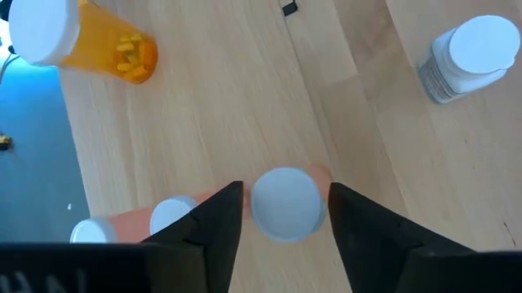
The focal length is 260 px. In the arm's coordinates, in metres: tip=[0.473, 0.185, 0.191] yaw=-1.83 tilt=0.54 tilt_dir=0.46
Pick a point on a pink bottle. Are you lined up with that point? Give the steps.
Pink bottle: pixel (285, 204)
Where the gripper would land: (287, 194)
Gap right in the image ≈ 0.004 m
Gap up in the image ≈ -0.002 m
Image right, in the arm's axes = (cos(yaw), sin(yaw)) = (cos(-1.83), sin(-1.83)) = (-0.256, -0.967)
Image up, in the arm's axes = (-sin(yaw), cos(yaw)) = (0.967, -0.256)
Move = gap right * image right + gap up * image up = 0.004 * (-0.256, -0.967) + (-0.002) * (0.967, -0.256) = (-0.003, -0.003) m
New position = tip + move = (0.473, 0.185) + (-0.003, -0.003) = (0.470, 0.182) m
Distance to move = sqrt((-0.003)^2 + (-0.003)^2) = 0.004 m
Lined up (within 0.02 m)? 0.004 < 0.02, so yes
